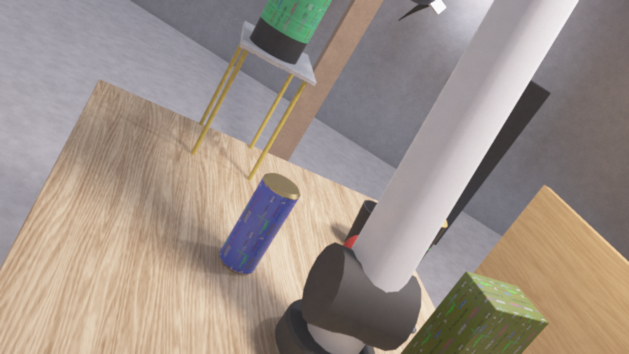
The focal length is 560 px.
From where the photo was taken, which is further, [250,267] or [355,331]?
[250,267]

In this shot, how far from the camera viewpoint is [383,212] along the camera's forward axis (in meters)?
0.599

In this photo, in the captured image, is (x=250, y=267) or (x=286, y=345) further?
(x=250, y=267)

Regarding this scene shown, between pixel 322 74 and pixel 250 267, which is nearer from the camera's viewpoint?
pixel 250 267

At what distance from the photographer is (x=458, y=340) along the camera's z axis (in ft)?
2.086

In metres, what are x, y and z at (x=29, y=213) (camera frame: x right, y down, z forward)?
(-0.316, 0.040, 0.619)

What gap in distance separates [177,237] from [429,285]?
209.0 cm

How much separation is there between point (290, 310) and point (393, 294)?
12.8cm

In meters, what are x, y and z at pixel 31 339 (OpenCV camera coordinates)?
(-0.246, 0.141, 0.485)

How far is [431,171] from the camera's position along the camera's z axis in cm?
57.5

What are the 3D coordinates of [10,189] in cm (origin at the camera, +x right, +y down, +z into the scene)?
(-90.3, 3.7, 165.9)

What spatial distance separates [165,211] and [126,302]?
200 millimetres

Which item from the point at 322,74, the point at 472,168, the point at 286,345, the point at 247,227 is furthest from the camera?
the point at 322,74

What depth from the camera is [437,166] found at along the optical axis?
22.56 inches

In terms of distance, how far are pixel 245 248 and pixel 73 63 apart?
228.6cm

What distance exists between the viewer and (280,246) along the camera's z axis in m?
0.846

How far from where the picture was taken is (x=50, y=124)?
207.8cm

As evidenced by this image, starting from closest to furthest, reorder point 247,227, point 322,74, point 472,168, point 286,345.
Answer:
point 472,168 < point 286,345 < point 247,227 < point 322,74

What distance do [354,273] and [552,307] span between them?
29.14 inches

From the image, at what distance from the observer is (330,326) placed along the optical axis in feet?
1.969

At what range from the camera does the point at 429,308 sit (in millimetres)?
931

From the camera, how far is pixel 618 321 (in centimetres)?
101.8

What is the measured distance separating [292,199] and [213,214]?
7.27 inches
